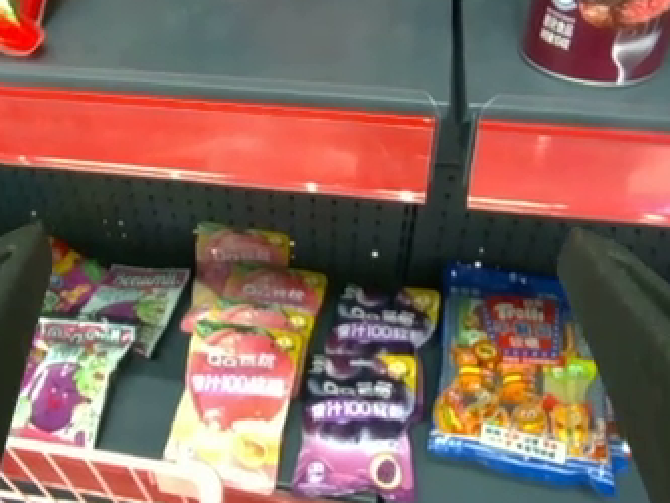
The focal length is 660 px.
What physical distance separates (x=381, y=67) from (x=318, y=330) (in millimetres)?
414

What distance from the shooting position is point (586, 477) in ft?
1.943

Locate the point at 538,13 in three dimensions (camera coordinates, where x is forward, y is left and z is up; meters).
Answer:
(0.329, -0.095, 0.113)

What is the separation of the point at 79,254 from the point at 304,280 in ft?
1.001

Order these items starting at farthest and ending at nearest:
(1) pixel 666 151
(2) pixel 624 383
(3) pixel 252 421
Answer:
(3) pixel 252 421 → (1) pixel 666 151 → (2) pixel 624 383

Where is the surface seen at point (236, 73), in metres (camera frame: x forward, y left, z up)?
(0.319, 0.049, 0.086)

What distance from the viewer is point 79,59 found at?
0.332m

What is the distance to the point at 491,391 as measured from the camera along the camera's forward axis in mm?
637

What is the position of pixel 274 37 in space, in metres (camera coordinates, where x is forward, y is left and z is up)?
(0.352, 0.033, 0.114)

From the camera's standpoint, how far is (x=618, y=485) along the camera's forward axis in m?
0.607

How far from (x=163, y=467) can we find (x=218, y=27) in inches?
10.15

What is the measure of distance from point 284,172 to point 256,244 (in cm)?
42.5

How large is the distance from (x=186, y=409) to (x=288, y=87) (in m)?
0.407

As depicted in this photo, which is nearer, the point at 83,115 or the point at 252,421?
the point at 83,115

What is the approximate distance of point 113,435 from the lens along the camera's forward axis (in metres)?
0.617

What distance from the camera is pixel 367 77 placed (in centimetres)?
31.9

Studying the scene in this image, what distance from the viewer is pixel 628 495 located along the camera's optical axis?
0.602 meters

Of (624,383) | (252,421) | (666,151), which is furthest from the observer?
(252,421)

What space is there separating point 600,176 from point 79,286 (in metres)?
0.584

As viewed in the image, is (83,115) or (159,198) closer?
(83,115)

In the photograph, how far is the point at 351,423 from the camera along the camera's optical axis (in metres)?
0.619

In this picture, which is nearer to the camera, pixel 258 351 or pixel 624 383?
pixel 624 383

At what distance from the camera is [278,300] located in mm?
697
